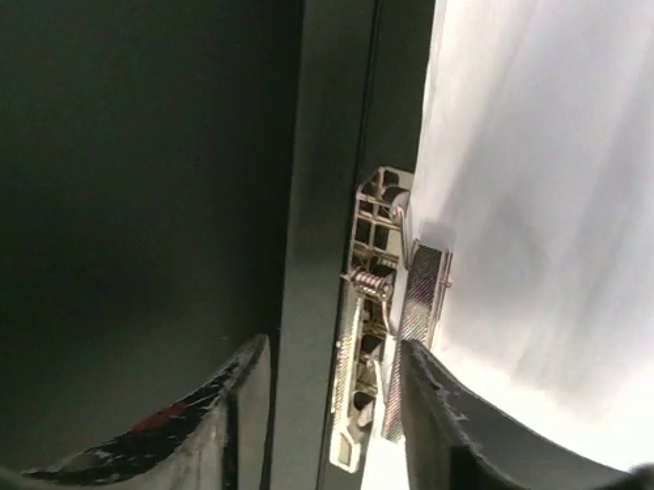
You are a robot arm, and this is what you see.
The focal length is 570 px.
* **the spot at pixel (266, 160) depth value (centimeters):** 16.4
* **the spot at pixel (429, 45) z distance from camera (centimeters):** 13.7
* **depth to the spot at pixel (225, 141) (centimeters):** 15.8
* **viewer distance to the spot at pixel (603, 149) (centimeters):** 12.3
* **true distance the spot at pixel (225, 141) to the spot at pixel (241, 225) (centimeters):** 2.4
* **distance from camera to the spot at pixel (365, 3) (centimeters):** 14.2
